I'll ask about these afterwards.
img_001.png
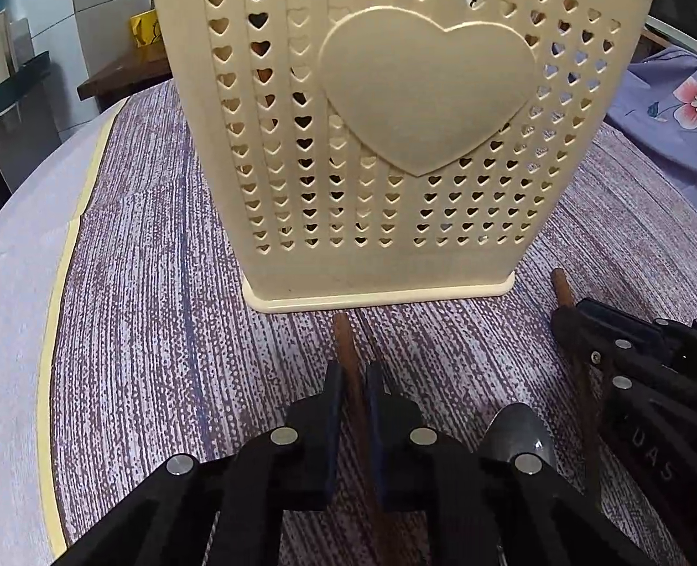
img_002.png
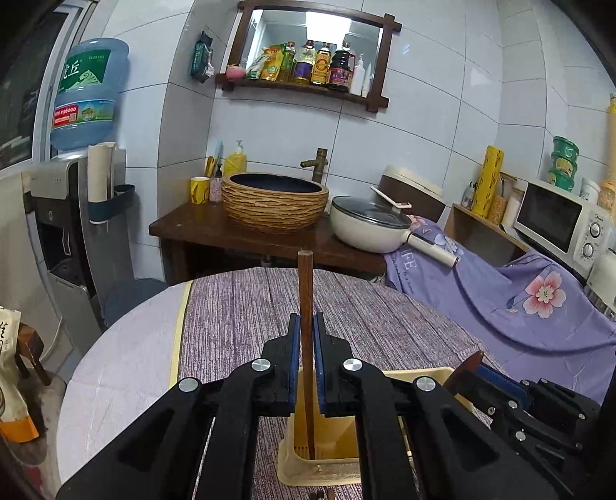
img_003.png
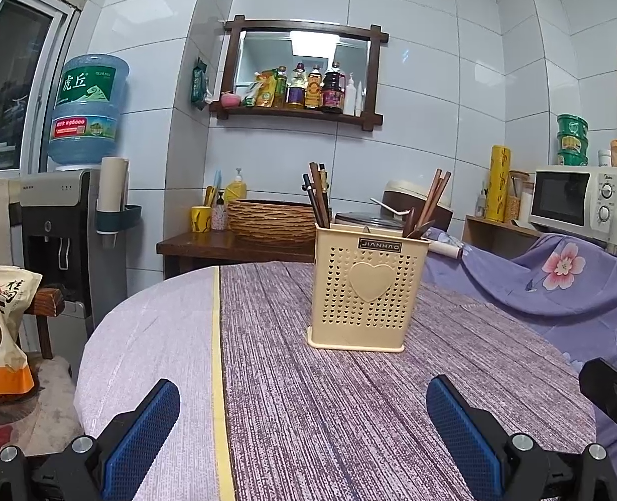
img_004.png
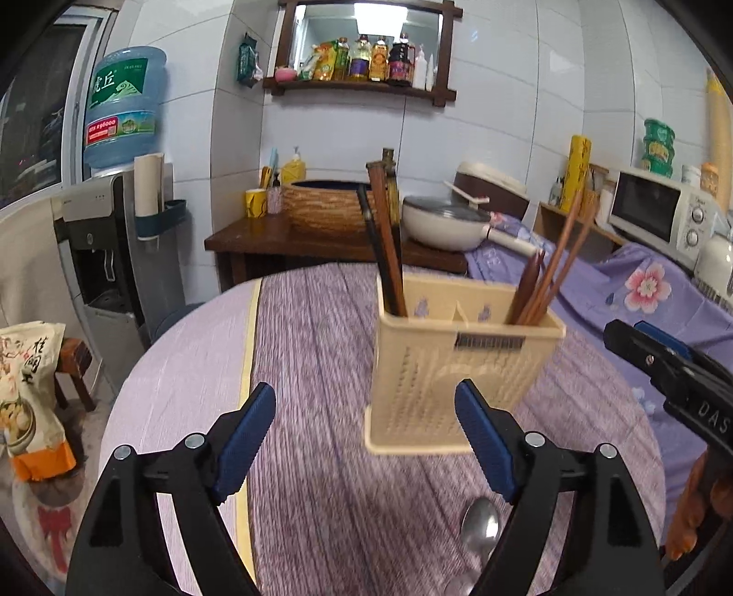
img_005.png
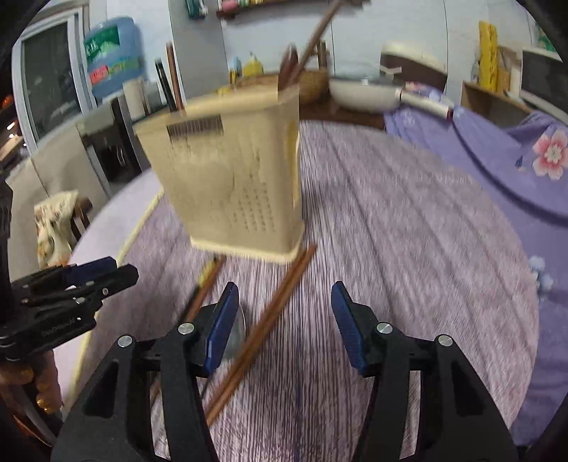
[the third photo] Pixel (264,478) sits 17.5 cm from the camera.
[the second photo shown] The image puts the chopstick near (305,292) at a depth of 11.9 cm.
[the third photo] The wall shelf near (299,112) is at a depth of 124.5 cm.
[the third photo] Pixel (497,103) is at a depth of 130.0 cm.
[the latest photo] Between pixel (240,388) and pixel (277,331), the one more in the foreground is pixel (240,388).
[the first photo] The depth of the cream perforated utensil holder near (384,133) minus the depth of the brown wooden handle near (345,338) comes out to -5.7 cm.
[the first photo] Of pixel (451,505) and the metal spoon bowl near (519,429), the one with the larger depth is the metal spoon bowl near (519,429).
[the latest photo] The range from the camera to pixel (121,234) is 29.2 cm.
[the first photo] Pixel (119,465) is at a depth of 10.1 cm.
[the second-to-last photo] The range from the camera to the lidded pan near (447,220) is 72.4 cm.
